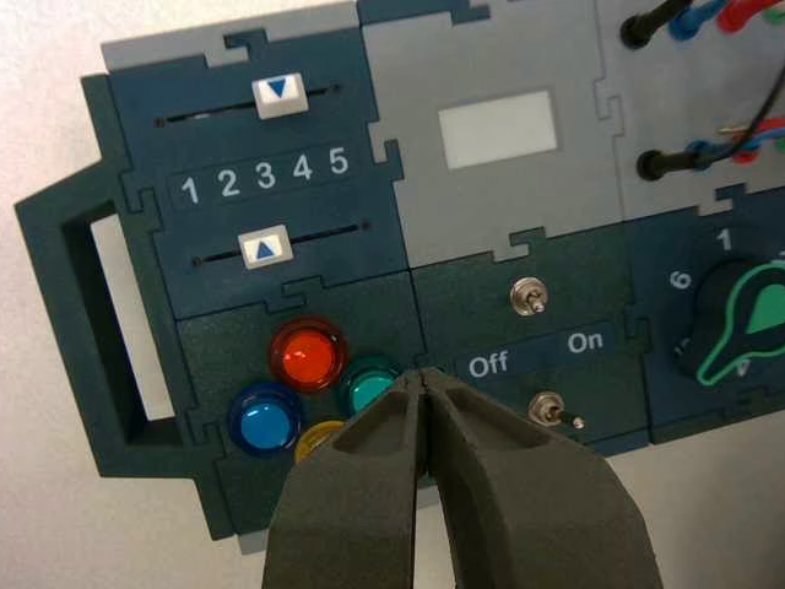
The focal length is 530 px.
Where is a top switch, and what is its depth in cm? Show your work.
Pixel: (279, 91)
Edge pixels: (255, 101), (304, 91)
Size in the image = sqrt((304 - 255)^2 + (101 - 91)^2) = 50 px
Actual size: about 1.9 cm
Distance from the camera = focal length * actual size / size in the image = 530 * 1.9 / 50 = 20.1 cm
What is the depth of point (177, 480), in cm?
31.5
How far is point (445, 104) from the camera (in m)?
0.221
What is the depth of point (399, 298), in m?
0.230
